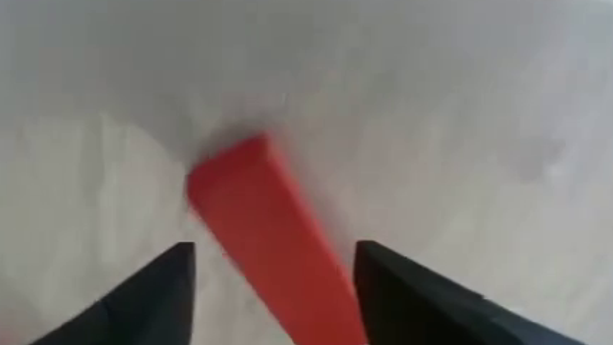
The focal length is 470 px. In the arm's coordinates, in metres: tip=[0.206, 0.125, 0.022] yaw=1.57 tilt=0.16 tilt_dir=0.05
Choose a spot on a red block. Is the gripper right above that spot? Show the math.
Red block: at (242, 189)
Going straight down, the gripper lands at: (279, 204)
Error right in the picture ≈ -0.010 m
Error up in the picture ≈ 0.005 m
Picture right, in the arm's axes = (cos(yaw), sin(yaw)) = (cos(1.57), sin(1.57)) = (0.001, 1.000)
Picture up, in the arm's axes = (-sin(yaw), cos(yaw)) = (-1.000, 0.001)
Move = error right × picture right + error up × picture up = -0.010 × (0.001, 1.000) + 0.005 × (-1.000, 0.001) = (-0.005, -0.010) m
Goal = tip + move = (0.206, 0.125) + (-0.005, -0.010) = (0.201, 0.115) m
Distance to move = √((-0.005)² + (-0.010)²) = 0.011 m
Lined up (within 0.02 m)? 0.011 < 0.02, so yes
